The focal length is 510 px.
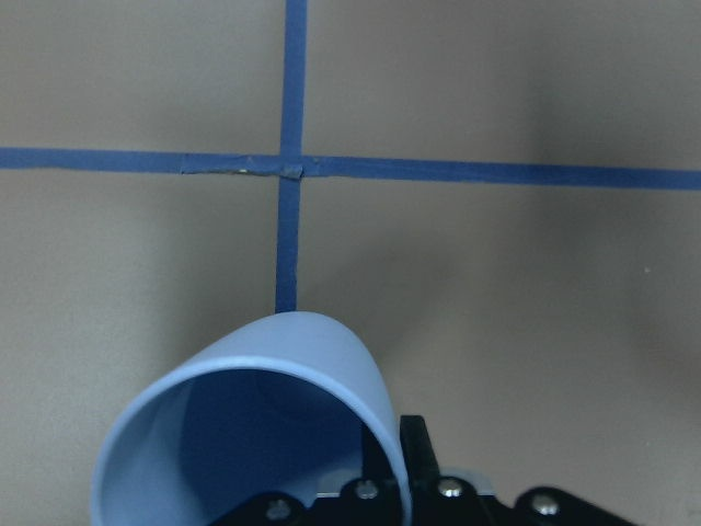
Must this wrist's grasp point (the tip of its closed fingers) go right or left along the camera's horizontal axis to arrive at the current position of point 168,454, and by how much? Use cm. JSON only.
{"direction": "left", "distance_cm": 7.0}

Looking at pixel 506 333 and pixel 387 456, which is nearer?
pixel 387 456

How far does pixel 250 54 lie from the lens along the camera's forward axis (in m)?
0.23

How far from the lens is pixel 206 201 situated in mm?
234

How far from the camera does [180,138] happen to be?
0.761 ft

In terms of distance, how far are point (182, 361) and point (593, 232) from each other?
205 millimetres

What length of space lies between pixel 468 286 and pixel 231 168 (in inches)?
4.89

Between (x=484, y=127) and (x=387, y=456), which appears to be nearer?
(x=387, y=456)

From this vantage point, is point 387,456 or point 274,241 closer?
point 387,456

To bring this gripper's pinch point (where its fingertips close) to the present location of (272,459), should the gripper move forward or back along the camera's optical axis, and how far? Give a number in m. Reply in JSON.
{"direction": "forward", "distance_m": 0.037}

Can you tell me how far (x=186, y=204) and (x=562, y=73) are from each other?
0.19 m

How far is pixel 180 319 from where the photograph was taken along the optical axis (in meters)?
0.24

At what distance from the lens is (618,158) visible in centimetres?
24.4

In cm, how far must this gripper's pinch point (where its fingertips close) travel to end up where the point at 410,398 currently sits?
8.4

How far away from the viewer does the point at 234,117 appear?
0.23m

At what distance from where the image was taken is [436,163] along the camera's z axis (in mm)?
239

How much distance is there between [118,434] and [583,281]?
8.27 inches

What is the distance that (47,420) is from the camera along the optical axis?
0.23 m

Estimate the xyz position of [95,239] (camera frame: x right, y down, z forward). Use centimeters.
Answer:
(-11.9, -1.0, 23.2)

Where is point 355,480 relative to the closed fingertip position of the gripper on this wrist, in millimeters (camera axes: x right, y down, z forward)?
(-12, -9, -45)

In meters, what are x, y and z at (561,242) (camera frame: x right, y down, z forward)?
(0.099, -0.009, 0.244)

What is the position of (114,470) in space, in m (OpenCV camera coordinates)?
(-0.063, 0.055, 0.132)

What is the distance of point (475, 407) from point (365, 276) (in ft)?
0.27

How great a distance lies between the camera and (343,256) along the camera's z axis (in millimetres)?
239

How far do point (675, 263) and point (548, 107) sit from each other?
3.90 inches
